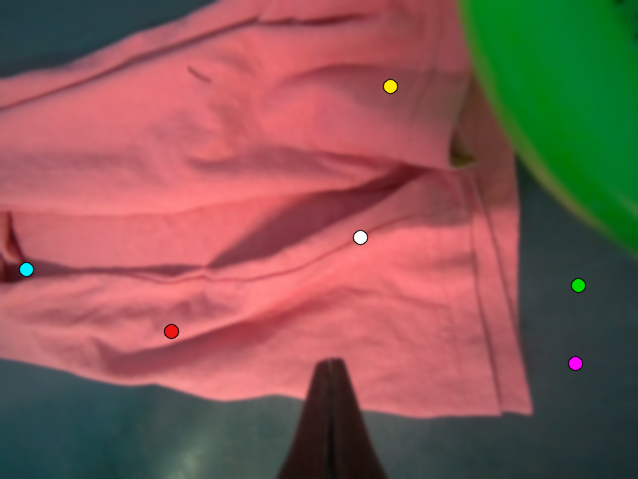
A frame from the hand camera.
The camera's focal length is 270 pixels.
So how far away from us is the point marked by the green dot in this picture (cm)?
Close to 12.0 centimetres.

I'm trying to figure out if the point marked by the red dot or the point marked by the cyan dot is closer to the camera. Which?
The point marked by the red dot is the nearer one.

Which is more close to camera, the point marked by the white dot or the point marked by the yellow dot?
The point marked by the yellow dot.

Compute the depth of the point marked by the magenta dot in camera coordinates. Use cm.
Roughly 13.0 centimetres.

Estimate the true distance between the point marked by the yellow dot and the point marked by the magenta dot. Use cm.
About 15.2 centimetres apart.

